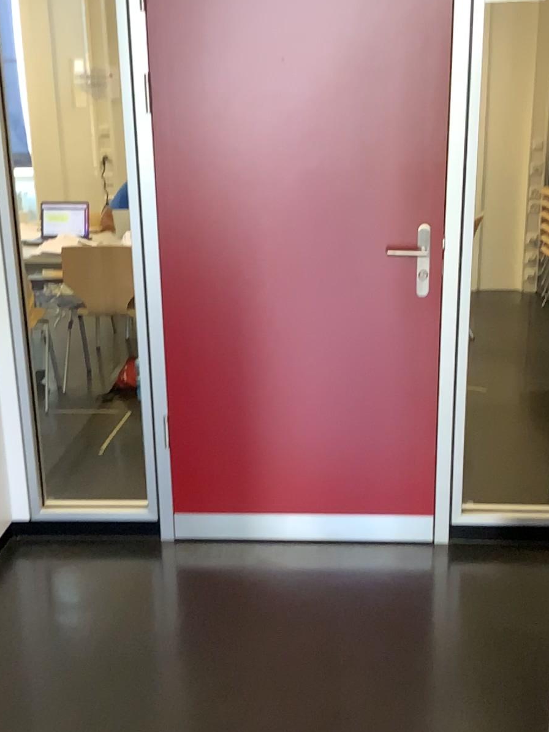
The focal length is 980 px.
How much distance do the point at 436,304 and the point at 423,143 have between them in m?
0.52

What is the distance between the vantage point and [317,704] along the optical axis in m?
2.58

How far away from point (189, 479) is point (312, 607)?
68cm

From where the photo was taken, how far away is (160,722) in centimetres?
250

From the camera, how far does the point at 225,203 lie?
10.5ft

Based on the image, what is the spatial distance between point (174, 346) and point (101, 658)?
106 cm

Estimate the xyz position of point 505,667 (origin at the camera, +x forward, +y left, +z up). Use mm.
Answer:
(2717, -643, -839)

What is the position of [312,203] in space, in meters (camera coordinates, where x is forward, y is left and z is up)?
(3.16, -0.12, 0.52)

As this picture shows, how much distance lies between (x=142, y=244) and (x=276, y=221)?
0.45 m

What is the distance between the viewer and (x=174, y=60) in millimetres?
3071

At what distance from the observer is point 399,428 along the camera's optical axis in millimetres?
3354

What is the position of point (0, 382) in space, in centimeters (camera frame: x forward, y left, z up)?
(340, 96, -6)

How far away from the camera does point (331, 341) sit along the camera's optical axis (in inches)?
129

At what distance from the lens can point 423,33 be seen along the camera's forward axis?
9.83ft

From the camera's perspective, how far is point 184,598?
3.14 m

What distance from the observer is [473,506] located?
12.1ft
